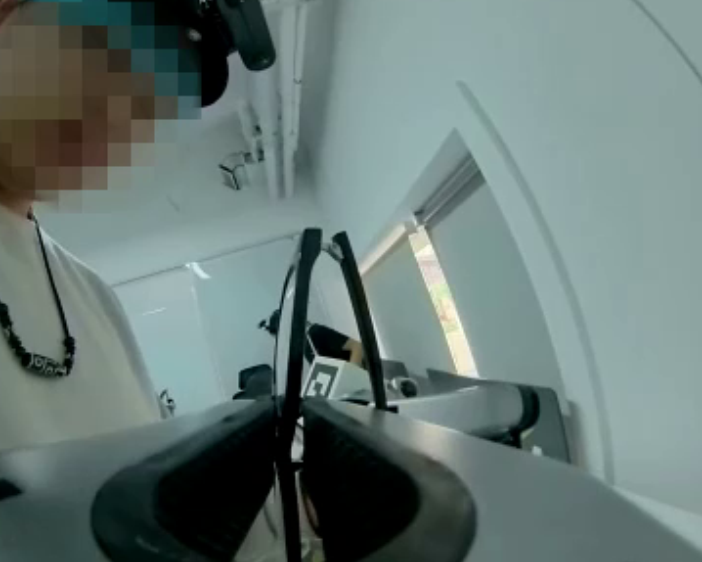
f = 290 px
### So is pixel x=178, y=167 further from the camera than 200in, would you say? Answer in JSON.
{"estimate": false}

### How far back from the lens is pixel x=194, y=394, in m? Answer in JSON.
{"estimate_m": 2.35}

